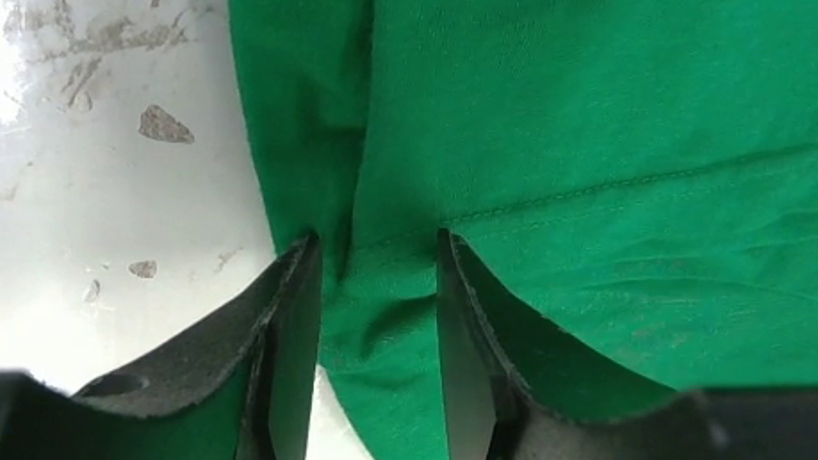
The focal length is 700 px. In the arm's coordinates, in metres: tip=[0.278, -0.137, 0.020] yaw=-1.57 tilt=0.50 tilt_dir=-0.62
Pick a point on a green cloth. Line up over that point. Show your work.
Green cloth: pixel (592, 8)
Going straight down, the gripper lands at: (370, 246)
Offset right in the image ≈ 0.044 m
Offset up in the image ≈ 0.050 m
Image right, in the arm's axes = (cos(yaw), sin(yaw)) = (cos(-1.57), sin(-1.57)) = (0.001, -1.000)
Image up, in the arm's axes = (-sin(yaw), cos(yaw)) = (1.000, 0.001)
Move = offset right * image right + offset up * image up = 0.044 * (0.001, -1.000) + 0.050 * (1.000, 0.001) = (0.050, -0.044) m
Target = tip + move = (0.278, -0.137) + (0.050, -0.044) = (0.328, -0.181) m
Length of the move = sqrt(0.050^2 + (-0.044)^2) = 0.067 m
Already lined up (within 0.02 m)? 0.067 >= 0.02, so no
